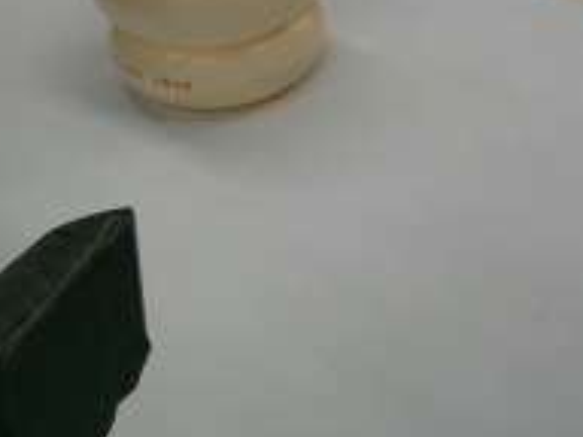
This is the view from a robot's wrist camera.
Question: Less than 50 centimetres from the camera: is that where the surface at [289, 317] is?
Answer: Yes

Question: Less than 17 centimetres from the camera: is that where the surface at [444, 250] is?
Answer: No

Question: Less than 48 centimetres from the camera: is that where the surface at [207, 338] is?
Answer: Yes

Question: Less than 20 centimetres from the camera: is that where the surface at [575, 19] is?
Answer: No

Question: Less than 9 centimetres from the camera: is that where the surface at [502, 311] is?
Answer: No

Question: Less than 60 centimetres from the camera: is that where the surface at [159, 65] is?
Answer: Yes

